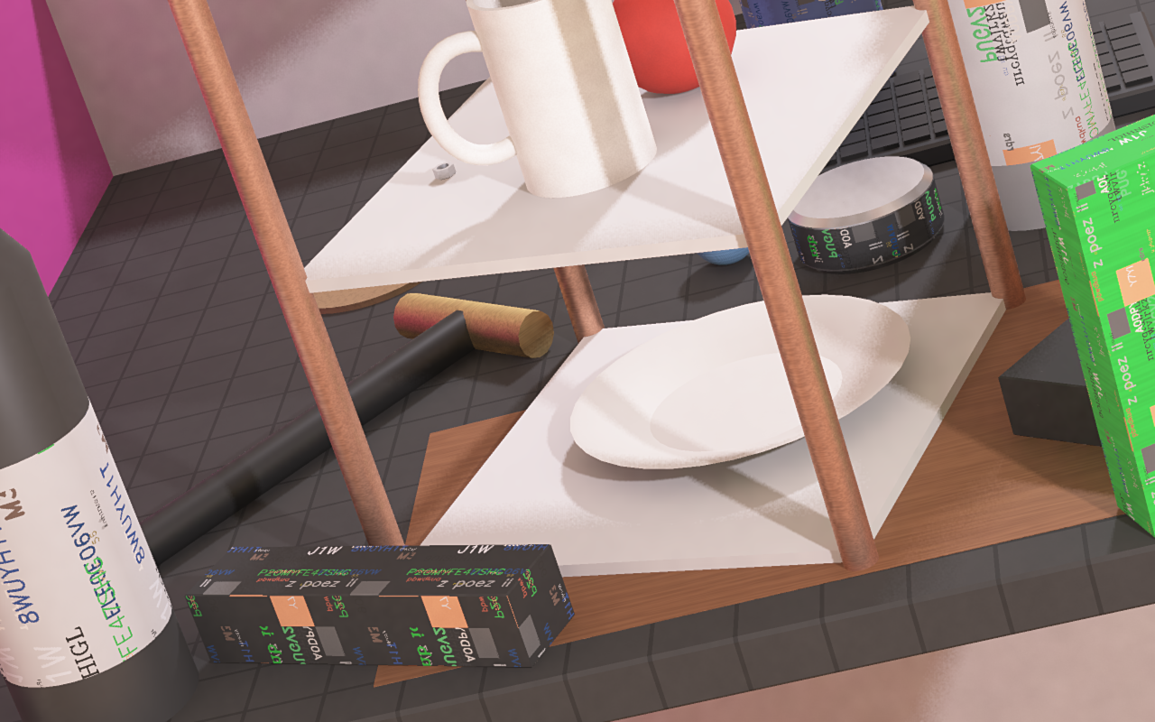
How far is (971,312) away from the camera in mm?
1656

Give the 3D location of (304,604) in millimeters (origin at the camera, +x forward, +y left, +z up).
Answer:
(1516, 131, -116)

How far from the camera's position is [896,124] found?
1.91 m

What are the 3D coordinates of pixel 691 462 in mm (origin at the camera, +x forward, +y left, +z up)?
(1558, -56, -50)

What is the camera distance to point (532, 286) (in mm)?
1884

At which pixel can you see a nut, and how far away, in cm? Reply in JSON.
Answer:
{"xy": [444, 171], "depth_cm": 157.9}

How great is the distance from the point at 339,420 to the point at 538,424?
0.592 feet

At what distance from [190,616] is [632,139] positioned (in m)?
0.35

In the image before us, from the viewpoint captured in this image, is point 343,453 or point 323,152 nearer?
point 343,453

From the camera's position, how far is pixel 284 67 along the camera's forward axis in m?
2.26

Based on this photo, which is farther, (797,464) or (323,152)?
(323,152)

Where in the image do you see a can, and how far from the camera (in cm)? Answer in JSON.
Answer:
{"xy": [866, 216], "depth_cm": 174.4}

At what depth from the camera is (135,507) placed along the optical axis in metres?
1.77

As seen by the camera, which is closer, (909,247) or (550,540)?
(550,540)

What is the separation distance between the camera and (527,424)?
1694 mm

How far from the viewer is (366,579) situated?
150.8 centimetres

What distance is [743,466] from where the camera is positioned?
1575 millimetres

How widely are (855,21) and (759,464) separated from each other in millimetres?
233

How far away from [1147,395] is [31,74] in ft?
3.42
